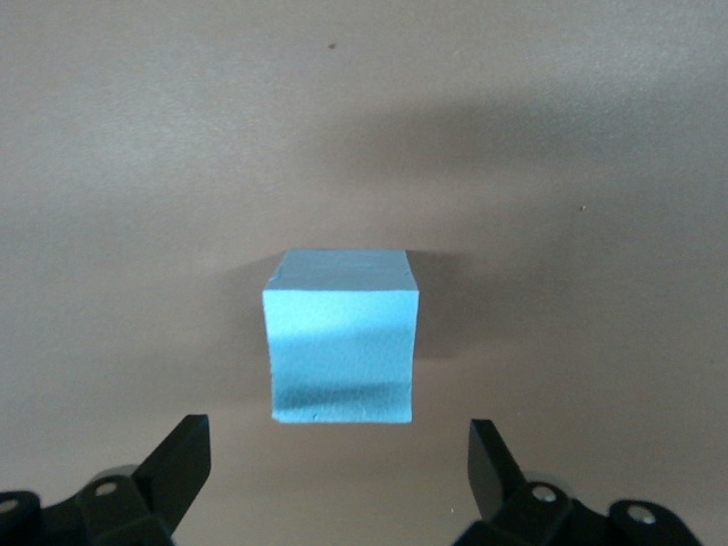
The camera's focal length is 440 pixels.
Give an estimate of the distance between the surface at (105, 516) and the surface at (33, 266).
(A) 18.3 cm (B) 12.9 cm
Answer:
A
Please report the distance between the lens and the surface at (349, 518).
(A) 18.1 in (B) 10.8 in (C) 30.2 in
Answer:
B
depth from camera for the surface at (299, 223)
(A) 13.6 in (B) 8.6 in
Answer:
B
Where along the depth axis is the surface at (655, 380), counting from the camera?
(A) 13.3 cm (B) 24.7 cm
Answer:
B
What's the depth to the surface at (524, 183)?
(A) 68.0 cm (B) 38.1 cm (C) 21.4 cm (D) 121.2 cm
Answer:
C
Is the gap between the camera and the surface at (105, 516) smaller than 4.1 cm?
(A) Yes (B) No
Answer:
B
